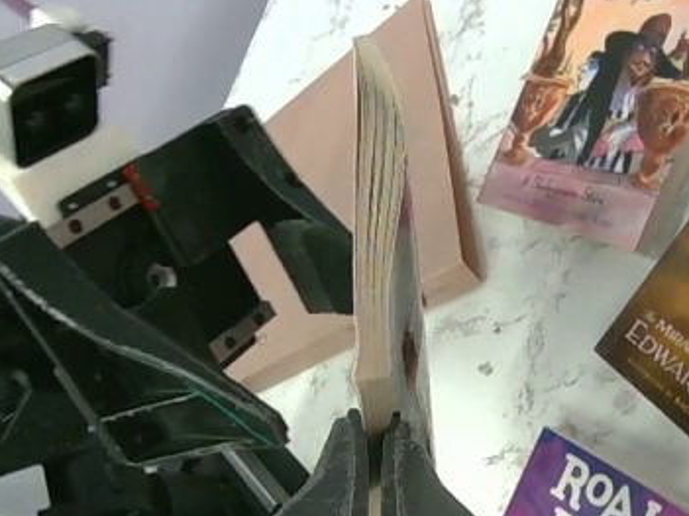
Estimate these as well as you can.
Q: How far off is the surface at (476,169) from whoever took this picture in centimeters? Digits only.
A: 49.9
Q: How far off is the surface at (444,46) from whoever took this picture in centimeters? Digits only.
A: 55.3
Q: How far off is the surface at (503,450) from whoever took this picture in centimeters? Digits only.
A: 43.0
